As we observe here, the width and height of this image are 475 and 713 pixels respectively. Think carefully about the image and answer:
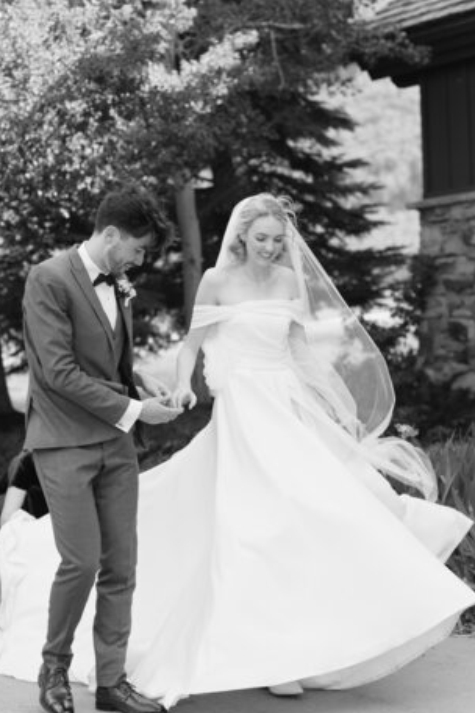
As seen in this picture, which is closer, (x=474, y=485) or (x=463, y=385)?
(x=474, y=485)

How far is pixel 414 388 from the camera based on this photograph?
13527 millimetres

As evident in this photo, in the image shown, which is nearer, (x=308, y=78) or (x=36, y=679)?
(x=36, y=679)

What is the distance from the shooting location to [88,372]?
4.62 meters

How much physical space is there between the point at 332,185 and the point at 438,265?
2.27 meters

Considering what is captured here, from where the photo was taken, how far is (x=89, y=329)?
4575mm

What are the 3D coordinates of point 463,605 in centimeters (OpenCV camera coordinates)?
(84, 93, 466)

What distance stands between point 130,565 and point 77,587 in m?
0.25

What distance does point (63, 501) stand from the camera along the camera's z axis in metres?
4.53

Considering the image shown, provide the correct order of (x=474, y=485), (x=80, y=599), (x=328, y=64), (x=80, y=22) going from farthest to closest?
(x=328, y=64), (x=80, y=22), (x=474, y=485), (x=80, y=599)

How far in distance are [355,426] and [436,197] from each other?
8.54m

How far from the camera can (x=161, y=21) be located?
1066 centimetres

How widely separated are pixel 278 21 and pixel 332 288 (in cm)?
758

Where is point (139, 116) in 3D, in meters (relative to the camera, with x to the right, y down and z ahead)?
(-0.82, -2.03, 10.67)

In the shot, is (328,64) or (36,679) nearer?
(36,679)

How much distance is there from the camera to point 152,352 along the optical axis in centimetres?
1577

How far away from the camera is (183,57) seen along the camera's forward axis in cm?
1371

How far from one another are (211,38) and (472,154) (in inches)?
126

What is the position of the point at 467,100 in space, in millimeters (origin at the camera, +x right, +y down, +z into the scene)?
(2476, -2745, 13490)

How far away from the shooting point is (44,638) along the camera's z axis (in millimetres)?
5395

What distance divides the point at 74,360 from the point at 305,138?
11.0 m

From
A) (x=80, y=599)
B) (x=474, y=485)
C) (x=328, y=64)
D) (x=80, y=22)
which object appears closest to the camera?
(x=80, y=599)

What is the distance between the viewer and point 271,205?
215 inches
